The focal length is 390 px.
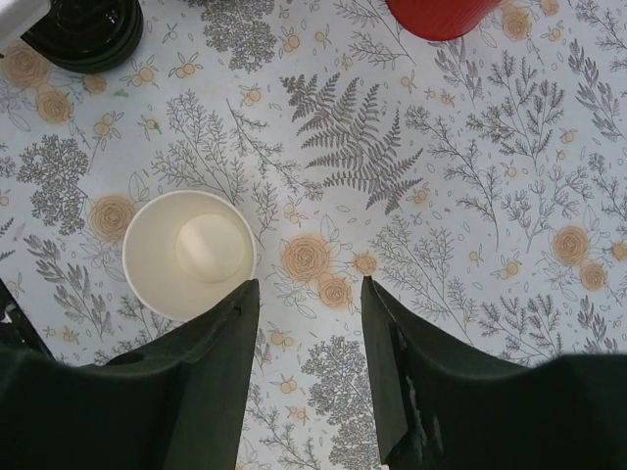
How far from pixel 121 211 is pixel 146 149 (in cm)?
5.8

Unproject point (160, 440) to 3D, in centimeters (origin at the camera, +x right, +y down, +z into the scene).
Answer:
(-2.4, 3.2, 6.1)

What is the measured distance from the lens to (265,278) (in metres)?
0.35

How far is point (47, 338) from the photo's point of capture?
13.10 inches

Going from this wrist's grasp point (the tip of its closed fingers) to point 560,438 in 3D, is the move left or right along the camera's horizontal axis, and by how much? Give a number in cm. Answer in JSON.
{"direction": "right", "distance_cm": 2.4}

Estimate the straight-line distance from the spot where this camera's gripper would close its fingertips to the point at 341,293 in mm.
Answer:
213

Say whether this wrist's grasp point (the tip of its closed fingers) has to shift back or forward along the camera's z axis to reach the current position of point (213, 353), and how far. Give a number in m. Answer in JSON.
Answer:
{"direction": "back", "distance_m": 0.067}

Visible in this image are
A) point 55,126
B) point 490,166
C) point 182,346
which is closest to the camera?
point 182,346

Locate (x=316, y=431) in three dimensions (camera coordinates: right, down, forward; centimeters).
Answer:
(0.3, 18.2, 36.2)

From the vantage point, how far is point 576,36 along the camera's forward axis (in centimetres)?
37.1

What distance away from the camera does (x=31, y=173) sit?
325 millimetres

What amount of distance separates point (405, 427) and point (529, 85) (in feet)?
1.29

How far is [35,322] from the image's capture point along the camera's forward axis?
0.33 m

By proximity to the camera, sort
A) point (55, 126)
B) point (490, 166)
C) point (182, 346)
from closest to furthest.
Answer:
point (182, 346), point (55, 126), point (490, 166)

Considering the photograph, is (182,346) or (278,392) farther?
(278,392)

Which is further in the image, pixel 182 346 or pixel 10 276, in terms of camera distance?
pixel 10 276

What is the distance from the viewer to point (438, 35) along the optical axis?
1.144 feet

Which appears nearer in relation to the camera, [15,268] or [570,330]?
[15,268]

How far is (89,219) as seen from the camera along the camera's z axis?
33.2cm

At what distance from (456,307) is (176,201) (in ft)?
0.89

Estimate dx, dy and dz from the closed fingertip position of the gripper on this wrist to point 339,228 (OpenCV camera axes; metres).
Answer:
(0.025, -0.029, 0.206)

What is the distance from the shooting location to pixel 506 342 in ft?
1.24

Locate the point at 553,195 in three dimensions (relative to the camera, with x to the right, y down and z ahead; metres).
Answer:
(0.236, -0.043, 0.376)

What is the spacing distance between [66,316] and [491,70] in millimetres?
450

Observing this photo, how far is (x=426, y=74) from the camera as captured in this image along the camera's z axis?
35.7 centimetres

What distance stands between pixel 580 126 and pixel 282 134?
29.3cm

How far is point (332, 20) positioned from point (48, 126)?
0.27m
